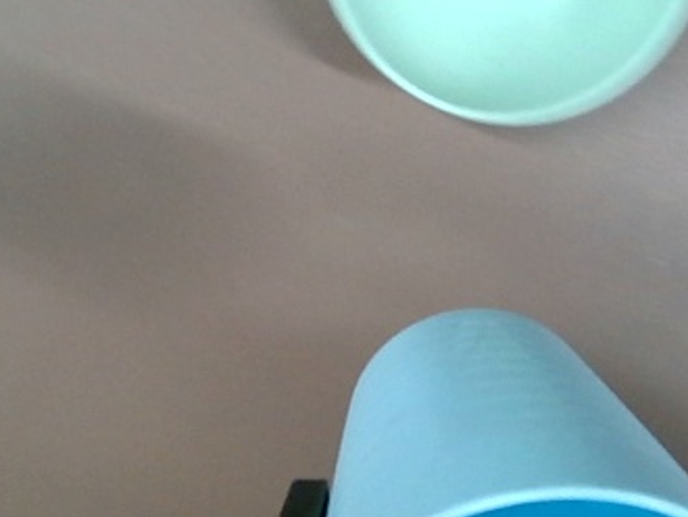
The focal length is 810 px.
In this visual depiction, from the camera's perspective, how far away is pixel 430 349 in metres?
0.17

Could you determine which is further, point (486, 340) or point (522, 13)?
point (522, 13)

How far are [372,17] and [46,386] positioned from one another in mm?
215

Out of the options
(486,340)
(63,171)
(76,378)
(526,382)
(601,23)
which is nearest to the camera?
(526,382)

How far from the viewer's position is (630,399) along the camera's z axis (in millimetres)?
379

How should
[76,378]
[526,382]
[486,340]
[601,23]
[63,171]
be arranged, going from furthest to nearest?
[76,378], [63,171], [601,23], [486,340], [526,382]

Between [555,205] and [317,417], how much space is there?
14.5cm

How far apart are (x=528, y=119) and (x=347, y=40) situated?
86mm

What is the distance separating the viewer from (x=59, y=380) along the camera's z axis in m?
0.36

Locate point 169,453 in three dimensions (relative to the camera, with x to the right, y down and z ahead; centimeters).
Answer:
(-8.0, 9.0, 37.6)

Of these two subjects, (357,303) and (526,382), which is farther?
(357,303)

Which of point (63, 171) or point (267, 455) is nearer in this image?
point (63, 171)

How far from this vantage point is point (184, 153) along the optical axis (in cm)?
33.9

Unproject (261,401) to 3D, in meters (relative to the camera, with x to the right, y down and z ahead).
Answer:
(-0.037, 0.065, 0.371)

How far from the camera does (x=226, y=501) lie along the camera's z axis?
385 millimetres

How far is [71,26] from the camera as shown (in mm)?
323

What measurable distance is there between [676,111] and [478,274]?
111 millimetres

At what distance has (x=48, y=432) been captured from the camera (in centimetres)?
37.1

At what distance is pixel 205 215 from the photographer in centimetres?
34.7

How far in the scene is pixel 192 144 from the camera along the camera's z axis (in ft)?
1.11

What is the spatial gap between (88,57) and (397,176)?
0.440 feet

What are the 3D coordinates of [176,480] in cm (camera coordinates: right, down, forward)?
(-7.8, 10.3, 38.1)

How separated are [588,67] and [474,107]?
0.05 meters
